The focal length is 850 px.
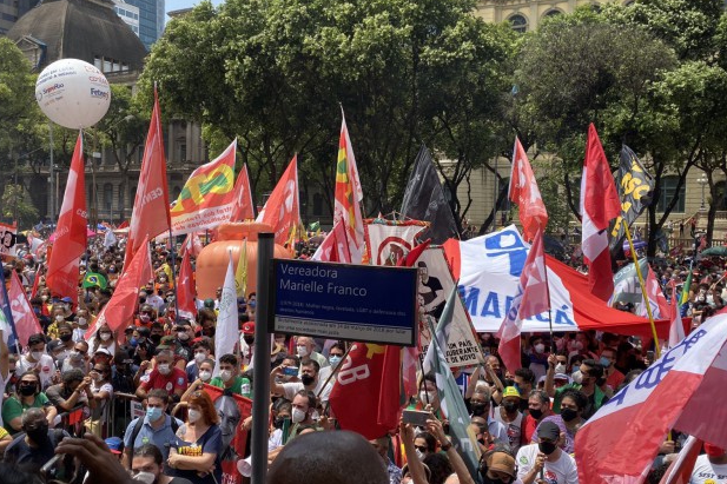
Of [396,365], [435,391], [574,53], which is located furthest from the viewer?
[574,53]

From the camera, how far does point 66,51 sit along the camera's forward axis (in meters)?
76.4

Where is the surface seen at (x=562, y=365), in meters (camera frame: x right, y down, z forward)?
(2.35, 1.46, 9.91)

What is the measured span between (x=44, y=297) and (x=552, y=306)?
407 inches

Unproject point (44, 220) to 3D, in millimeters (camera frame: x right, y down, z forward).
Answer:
(-27755, -1849, 74424)

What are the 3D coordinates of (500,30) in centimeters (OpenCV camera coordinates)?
(541, -840, 3332)

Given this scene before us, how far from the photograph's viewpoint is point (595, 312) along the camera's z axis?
36.7 ft

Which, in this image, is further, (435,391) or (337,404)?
(435,391)

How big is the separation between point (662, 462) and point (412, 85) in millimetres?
24889

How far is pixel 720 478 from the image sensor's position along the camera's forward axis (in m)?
5.40

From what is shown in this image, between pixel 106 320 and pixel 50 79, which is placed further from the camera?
pixel 50 79

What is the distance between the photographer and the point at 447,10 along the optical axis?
29.3m

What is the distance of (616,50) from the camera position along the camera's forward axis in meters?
24.8

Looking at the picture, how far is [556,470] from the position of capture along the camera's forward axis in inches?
224

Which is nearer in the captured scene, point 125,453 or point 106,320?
point 125,453

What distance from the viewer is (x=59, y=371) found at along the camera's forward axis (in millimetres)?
9984

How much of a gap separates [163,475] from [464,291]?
728 centimetres

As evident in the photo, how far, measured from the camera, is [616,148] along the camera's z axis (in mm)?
24947

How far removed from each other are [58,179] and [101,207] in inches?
341

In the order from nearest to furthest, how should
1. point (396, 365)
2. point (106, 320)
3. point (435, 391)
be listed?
point (396, 365) < point (435, 391) < point (106, 320)

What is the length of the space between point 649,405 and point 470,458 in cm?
126

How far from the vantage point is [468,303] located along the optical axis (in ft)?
38.4

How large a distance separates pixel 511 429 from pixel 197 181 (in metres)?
10.9
